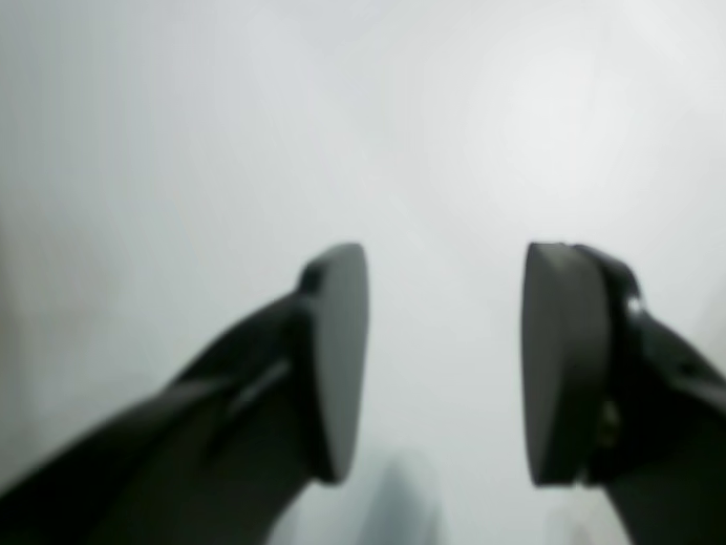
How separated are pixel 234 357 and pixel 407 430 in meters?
0.103

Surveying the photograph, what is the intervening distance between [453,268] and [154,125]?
11.0cm

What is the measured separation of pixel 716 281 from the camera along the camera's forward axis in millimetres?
175

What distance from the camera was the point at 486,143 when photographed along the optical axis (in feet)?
0.634

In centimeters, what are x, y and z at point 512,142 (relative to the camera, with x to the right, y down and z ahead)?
(5.1, -4.4, 19.2)

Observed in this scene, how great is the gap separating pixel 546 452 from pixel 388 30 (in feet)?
0.537

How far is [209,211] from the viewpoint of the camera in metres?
0.198

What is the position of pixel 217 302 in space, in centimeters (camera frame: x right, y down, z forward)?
(-4.5, 1.0, 19.1)

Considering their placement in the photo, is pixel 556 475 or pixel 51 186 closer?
pixel 556 475

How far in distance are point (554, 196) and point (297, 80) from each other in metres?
0.096

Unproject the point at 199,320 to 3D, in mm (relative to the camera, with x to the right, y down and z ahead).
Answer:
(-50, 16, 190)

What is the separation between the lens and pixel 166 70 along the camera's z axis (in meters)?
0.210

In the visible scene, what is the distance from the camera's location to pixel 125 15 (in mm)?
216

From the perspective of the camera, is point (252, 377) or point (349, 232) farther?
point (349, 232)

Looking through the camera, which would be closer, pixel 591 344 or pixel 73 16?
pixel 591 344

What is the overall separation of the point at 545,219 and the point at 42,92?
17.3 centimetres

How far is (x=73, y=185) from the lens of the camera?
20.4 cm

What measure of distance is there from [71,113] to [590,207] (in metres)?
0.175

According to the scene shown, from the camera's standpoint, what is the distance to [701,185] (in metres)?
0.183

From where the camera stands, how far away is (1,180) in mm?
207

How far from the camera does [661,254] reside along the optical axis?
0.588 ft
